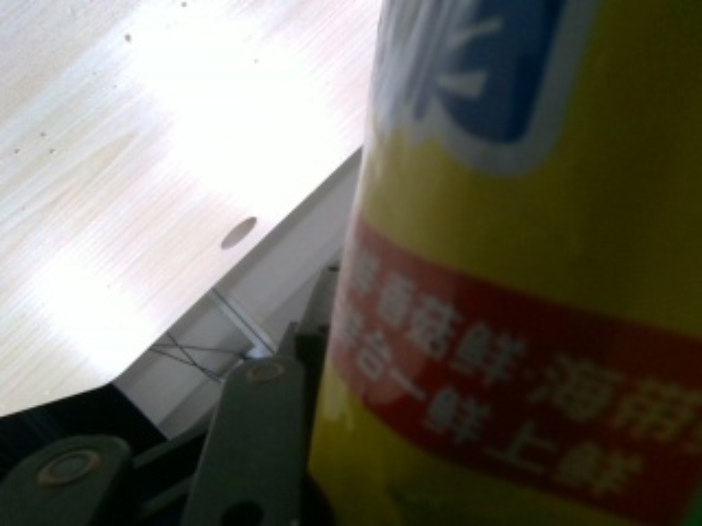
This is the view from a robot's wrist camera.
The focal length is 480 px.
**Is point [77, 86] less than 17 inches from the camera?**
Yes

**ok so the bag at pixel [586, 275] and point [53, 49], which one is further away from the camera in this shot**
Point [53, 49]

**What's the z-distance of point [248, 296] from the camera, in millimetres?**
Approximately 1264 millimetres

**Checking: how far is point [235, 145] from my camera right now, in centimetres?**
Approximately 37.8 centimetres

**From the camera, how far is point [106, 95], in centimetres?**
Approximately 24.2 centimetres

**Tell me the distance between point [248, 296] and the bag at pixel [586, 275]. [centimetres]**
Approximately 125.5 centimetres

